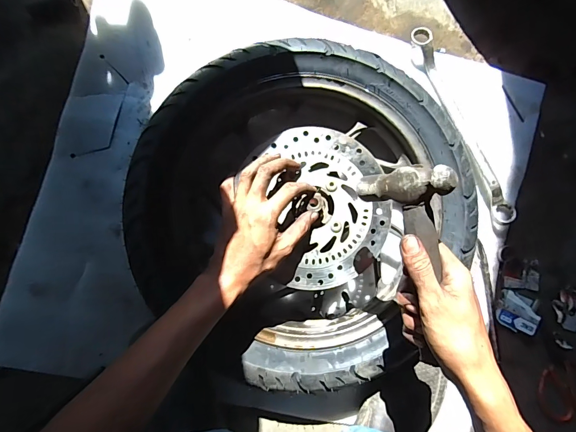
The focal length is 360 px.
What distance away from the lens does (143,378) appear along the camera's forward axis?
33.9 centimetres

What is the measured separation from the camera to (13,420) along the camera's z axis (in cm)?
53.7

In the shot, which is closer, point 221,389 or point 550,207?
point 221,389

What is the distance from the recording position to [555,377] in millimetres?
578

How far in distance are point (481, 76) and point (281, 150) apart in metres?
0.40

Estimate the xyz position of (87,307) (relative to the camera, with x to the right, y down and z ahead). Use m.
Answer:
(-0.293, 0.134, 0.546)

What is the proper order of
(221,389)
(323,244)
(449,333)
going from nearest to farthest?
(449,333), (323,244), (221,389)

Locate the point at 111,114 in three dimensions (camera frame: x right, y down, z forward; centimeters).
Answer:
(-27.2, -15.8, 57.3)

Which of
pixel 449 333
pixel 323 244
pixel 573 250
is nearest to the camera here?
pixel 449 333

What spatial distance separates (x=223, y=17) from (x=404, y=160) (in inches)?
14.62

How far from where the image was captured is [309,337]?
1.592 feet

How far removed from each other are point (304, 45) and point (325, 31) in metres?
0.13

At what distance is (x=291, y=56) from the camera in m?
0.50

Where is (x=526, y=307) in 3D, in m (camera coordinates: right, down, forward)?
(0.408, 0.157, 0.583)

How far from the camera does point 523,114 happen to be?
598 millimetres

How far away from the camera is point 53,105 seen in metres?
0.58

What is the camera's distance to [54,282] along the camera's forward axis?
0.54m

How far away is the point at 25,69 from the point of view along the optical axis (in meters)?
0.57

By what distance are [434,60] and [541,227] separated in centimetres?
35.1

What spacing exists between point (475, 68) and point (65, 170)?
0.69 meters

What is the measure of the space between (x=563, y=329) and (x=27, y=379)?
85.7 cm

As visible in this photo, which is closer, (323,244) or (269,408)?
(323,244)
